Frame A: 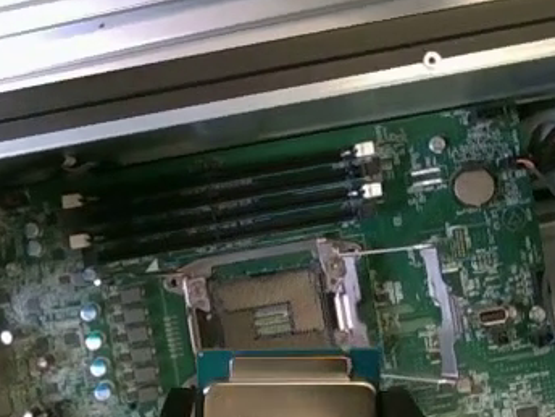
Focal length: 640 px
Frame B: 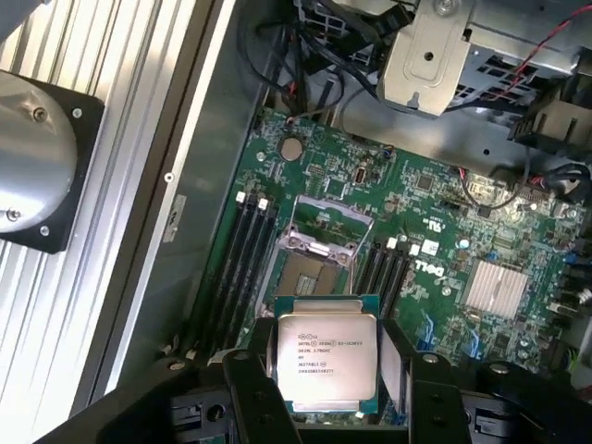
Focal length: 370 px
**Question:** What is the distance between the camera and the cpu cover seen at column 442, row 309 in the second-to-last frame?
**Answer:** About 32.8 centimetres

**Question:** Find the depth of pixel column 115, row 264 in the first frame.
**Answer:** About 32.6 centimetres

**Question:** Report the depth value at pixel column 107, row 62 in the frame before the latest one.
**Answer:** About 35.5 centimetres

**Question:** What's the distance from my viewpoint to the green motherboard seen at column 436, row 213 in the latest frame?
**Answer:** About 32.1 centimetres

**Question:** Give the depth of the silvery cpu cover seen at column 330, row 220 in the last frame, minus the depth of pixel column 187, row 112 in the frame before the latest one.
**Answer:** 14.8 centimetres

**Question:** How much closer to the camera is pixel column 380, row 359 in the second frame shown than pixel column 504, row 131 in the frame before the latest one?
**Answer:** 19.6 centimetres

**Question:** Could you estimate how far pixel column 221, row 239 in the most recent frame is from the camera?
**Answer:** About 32.9 centimetres

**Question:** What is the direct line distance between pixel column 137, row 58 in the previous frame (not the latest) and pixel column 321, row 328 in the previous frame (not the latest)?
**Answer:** About 18.0 centimetres

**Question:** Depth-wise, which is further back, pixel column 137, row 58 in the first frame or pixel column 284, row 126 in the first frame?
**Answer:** Pixel column 137, row 58 in the first frame

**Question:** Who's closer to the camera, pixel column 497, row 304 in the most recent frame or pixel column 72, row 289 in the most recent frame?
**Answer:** Pixel column 497, row 304 in the most recent frame

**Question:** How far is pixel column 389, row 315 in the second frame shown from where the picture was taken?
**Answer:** About 31.9 centimetres

